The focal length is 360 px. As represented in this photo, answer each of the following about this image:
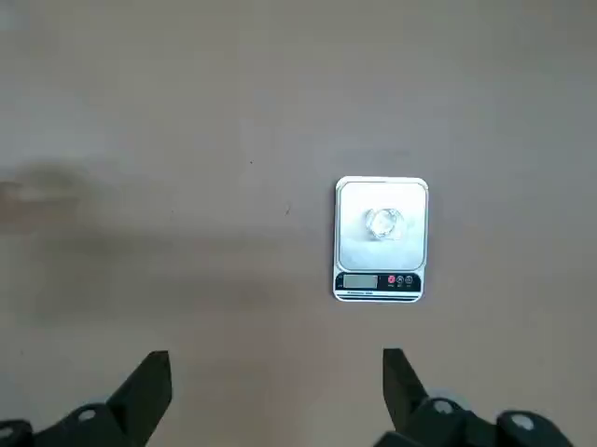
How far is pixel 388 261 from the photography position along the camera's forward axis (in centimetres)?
57.1

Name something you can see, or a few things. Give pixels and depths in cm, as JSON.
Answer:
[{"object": "measuring cup", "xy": [383, 223], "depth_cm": 56.2}]

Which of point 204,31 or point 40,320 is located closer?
point 204,31

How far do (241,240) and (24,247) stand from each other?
0.366 metres

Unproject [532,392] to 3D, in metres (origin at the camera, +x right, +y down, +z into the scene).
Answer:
(0.401, 0.289, 0.618)

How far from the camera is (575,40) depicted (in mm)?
570

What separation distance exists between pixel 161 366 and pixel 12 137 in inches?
25.72

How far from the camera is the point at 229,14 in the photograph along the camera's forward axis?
570mm

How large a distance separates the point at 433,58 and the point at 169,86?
0.426m

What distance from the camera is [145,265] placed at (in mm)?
605

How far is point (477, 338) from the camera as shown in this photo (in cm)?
61.1

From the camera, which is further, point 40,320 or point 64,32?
point 40,320

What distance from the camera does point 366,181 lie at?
1.837 feet

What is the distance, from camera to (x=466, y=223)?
59.6 centimetres

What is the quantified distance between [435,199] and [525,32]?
300mm

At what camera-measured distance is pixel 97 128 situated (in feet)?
1.925

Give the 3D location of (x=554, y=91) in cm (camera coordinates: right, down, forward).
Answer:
(41.0, -21.5, 57.7)
